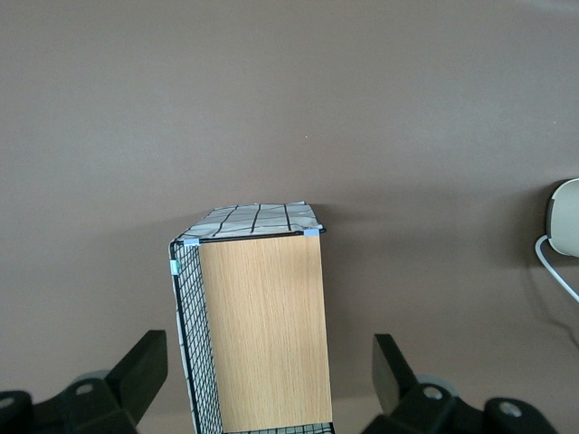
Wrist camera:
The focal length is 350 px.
**Please identify which of the spot at 278,231 and the spot at 133,169 is nearest the camera.**
spot at 278,231

**For this image, determine the depth of the spot at 37,80. I need it in mm.**
541

**What's the depth of the spot at 461,221 in this frame? I need it in mm.**
589

**What distance separates the spot at 33,347 from the camera? I need it in mm.**
595

